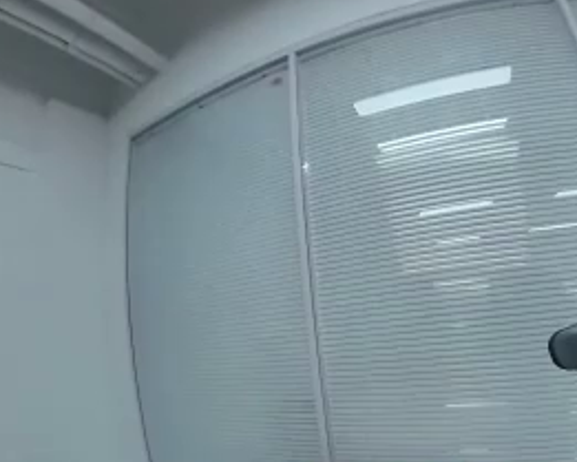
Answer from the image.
The distance between the lens and the spot at pixel x=522, y=323 is 31.7 inches.
The camera sees the spot at pixel x=456, y=255 at a depth of 37.8 inches.
Between the spot at pixel x=560, y=279 and the spot at pixel x=323, y=266, the one lying at greater depth is the spot at pixel x=323, y=266.
The spot at pixel x=326, y=202 has a depth from the camera of 49.1 inches.
The distance separating the spot at pixel x=522, y=323 and the spot at pixel x=323, y=266 is roughly 27.6 inches.
